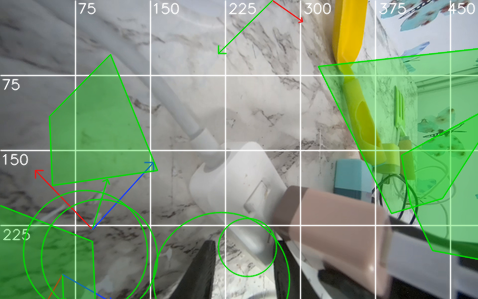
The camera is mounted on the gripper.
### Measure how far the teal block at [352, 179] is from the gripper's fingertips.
around 14.6 cm

